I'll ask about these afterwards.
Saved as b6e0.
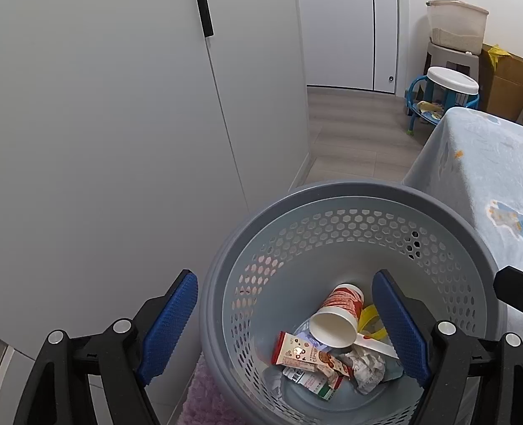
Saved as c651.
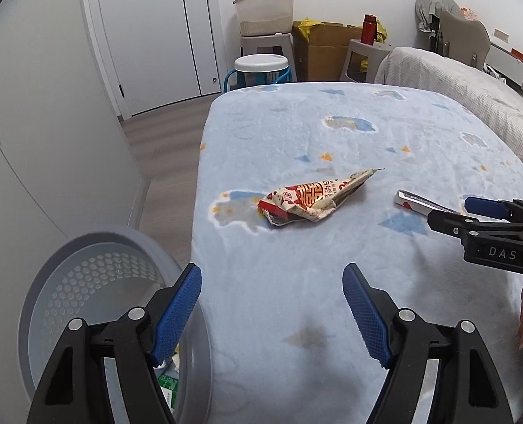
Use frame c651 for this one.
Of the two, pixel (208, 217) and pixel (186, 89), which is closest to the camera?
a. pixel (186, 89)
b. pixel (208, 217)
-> b.
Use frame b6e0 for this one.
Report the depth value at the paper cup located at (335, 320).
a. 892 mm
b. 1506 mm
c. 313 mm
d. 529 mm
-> c.
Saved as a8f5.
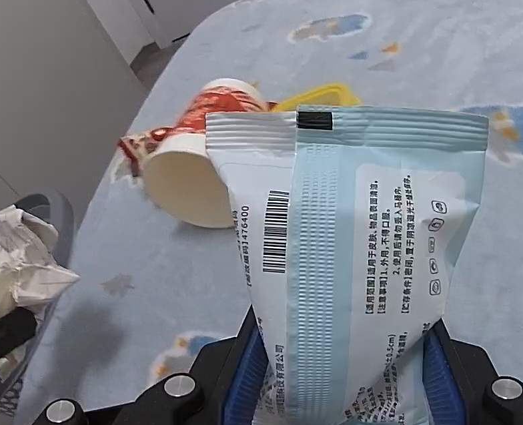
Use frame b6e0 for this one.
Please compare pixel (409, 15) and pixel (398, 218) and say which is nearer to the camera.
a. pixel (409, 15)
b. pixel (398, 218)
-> b.
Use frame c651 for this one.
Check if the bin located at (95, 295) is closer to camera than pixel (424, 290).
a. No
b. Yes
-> a.
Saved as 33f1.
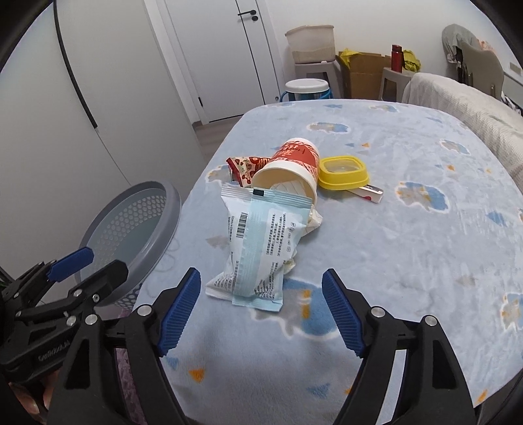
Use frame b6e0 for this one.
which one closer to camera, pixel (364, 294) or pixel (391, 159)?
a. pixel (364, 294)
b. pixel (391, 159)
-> a.
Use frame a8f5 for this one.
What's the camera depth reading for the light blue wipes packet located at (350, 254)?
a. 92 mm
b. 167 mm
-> a.
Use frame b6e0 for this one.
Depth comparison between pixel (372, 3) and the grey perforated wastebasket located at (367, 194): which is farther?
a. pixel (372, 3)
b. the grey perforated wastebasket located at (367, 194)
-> a.
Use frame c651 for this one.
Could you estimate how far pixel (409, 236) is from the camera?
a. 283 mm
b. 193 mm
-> b.
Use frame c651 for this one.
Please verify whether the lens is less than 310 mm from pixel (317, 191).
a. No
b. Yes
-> b.
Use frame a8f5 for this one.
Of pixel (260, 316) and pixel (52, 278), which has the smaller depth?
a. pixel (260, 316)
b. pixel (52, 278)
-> a.
